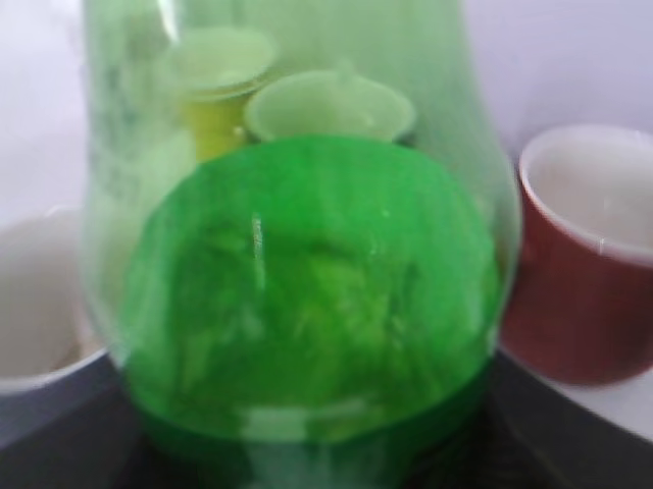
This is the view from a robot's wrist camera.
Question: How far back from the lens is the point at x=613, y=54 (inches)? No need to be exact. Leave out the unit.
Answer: 12

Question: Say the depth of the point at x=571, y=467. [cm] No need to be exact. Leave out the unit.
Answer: 6

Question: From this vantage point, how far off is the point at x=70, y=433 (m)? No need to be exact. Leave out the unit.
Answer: 0.07

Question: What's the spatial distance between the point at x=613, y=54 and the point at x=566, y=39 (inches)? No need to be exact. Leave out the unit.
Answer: 1

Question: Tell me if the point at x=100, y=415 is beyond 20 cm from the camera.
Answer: no

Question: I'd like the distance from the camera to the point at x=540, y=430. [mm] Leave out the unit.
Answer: 66

